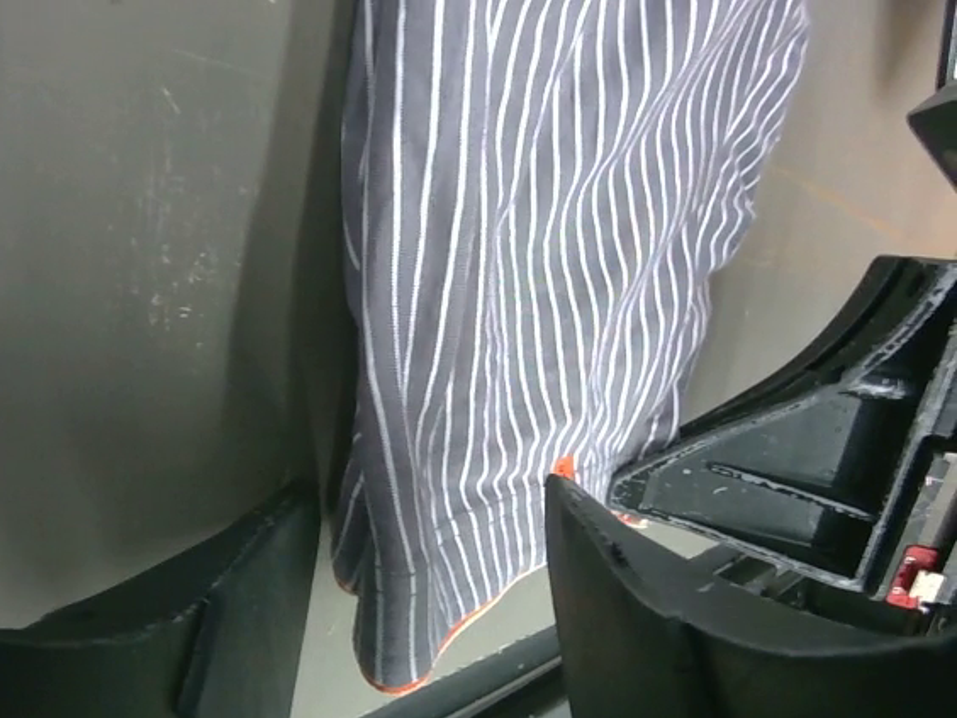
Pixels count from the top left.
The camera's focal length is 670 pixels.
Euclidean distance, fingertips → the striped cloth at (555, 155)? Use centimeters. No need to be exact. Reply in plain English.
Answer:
The gap from the gripper tips to the striped cloth at (555, 155) is around 9 centimeters.
